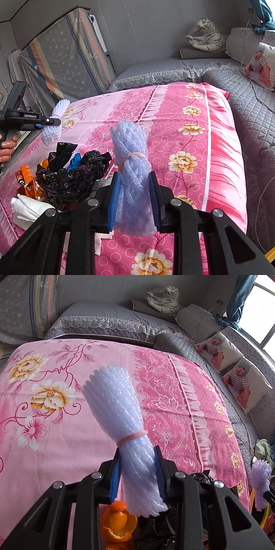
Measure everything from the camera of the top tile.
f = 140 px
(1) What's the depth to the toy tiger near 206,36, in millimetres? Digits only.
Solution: 1411
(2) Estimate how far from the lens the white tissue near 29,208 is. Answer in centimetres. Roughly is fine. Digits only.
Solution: 14
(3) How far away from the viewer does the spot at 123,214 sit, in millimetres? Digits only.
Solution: 106
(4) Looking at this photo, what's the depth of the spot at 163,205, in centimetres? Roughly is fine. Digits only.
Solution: 8
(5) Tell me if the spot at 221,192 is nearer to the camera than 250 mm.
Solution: yes
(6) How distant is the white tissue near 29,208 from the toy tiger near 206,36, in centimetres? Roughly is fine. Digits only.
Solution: 227
